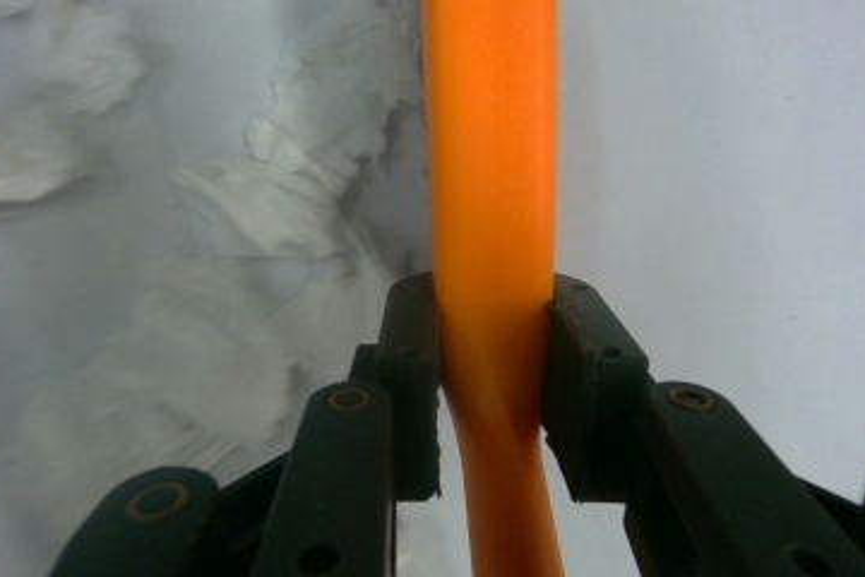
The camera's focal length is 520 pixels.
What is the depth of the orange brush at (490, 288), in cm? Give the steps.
Real size ~ 2.1 cm
Endpoints: (436, 289), (554, 287)
Size in the image = sqrt((554 - 436)**2 + (289 - 287)**2) = 118 px
Depth = focal length * real size / size in the image = 520 * 2.1 / 118 = 9.3 cm
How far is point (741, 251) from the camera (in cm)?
18.8
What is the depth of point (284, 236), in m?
0.147
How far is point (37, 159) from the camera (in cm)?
13.0
